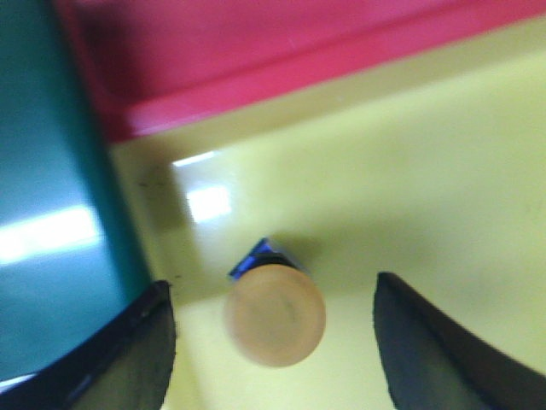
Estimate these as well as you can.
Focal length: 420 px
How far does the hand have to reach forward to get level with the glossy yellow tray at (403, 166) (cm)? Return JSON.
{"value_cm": 12.0}

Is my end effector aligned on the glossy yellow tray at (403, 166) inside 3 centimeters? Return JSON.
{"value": false}

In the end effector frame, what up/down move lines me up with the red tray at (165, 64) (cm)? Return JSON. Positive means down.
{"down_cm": -5.7}

